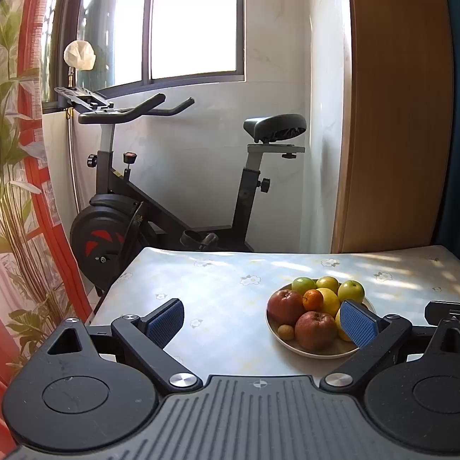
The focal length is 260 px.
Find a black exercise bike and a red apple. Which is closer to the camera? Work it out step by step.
Black exercise bike: at (123, 221), depth ~ 90.9 cm
Red apple: at (286, 309), depth ~ 40.5 cm
Comparison: 40.5 < 90.9
Closer to the camera: red apple
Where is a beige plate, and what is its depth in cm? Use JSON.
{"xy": [341, 349], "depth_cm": 37.7}
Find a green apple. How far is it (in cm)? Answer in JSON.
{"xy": [351, 289], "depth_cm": 41.3}
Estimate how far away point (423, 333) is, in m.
0.08
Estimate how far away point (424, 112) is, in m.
0.51
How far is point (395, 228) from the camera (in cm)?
65.4
